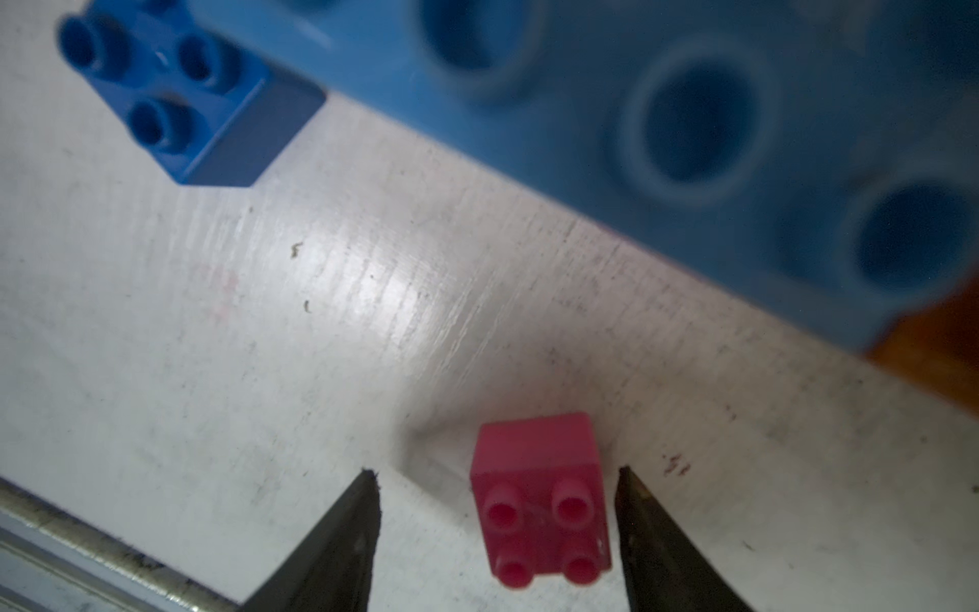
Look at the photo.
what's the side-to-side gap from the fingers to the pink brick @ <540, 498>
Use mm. right by 9mm
